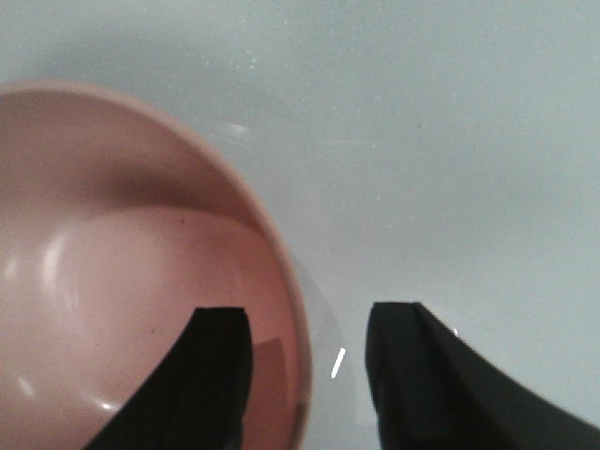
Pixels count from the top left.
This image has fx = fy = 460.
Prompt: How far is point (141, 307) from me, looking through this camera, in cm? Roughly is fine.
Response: 17 cm

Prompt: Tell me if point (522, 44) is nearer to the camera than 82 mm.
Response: no

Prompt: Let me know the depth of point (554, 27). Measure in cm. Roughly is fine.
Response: 16 cm

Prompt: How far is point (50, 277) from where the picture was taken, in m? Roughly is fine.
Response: 0.17 m

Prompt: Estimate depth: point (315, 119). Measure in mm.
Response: 168 mm

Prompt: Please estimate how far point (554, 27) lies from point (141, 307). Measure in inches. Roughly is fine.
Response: 7 in

